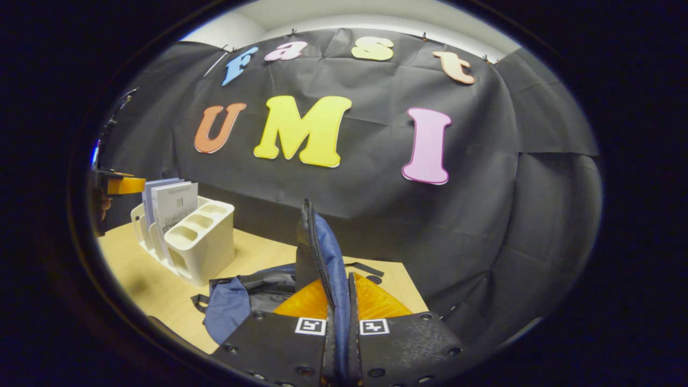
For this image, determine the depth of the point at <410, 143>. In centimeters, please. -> Depth: 49.6 centimeters.
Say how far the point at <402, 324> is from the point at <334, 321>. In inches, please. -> It's about 1.4 inches.
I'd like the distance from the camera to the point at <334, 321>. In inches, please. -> Around 2.9 inches.
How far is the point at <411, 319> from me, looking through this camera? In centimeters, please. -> I'd estimate 6.4 centimeters.
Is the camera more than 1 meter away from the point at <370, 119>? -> No
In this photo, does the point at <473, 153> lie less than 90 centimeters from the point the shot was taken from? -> Yes
